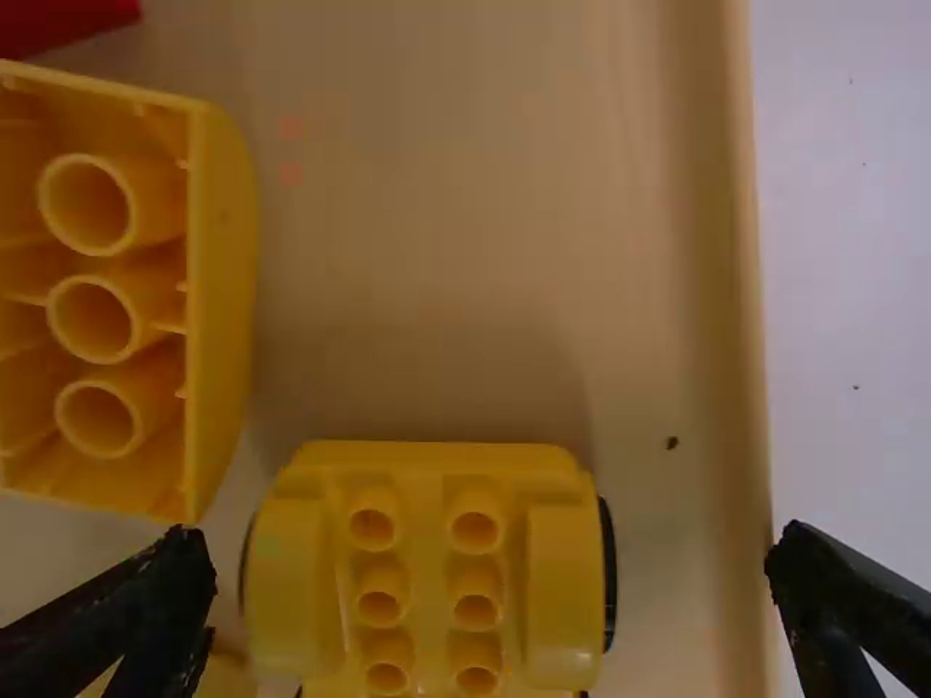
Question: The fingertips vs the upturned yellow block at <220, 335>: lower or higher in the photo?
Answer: In the photo, the fingertips appear lower than the upturned yellow block at <220, 335>.

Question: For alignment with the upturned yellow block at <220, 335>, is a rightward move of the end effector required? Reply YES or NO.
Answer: NO

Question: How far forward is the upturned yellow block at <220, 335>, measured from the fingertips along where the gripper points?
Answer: Depth-wise, along the approach, the upturned yellow block at <220, 335> lies in front of the fingers by 7 millimeters.

